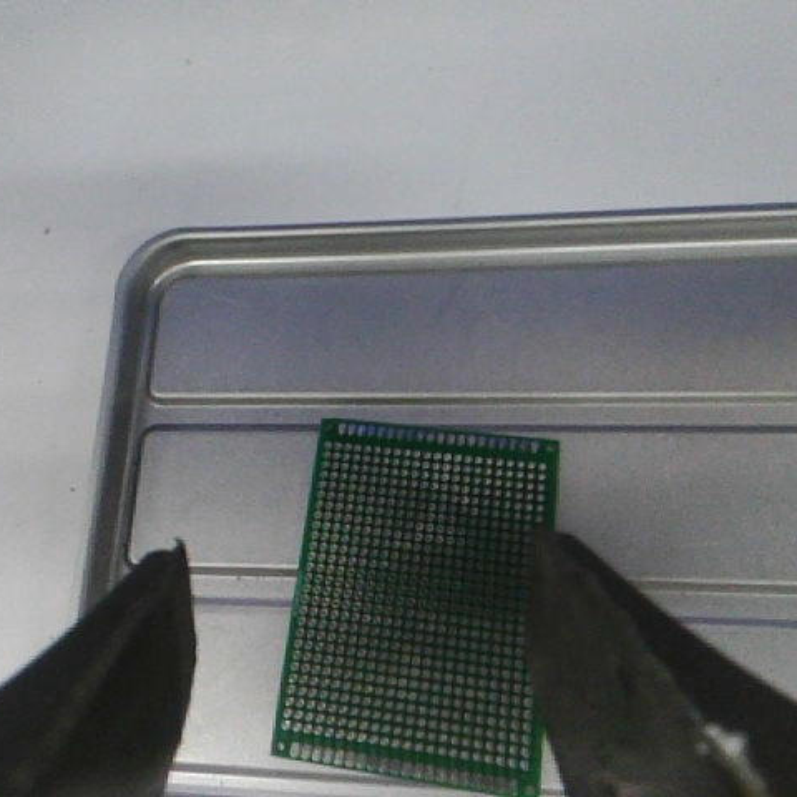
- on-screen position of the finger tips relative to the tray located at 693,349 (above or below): below
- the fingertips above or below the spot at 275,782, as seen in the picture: above
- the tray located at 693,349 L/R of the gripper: right
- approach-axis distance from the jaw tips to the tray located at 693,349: 0.098 metres
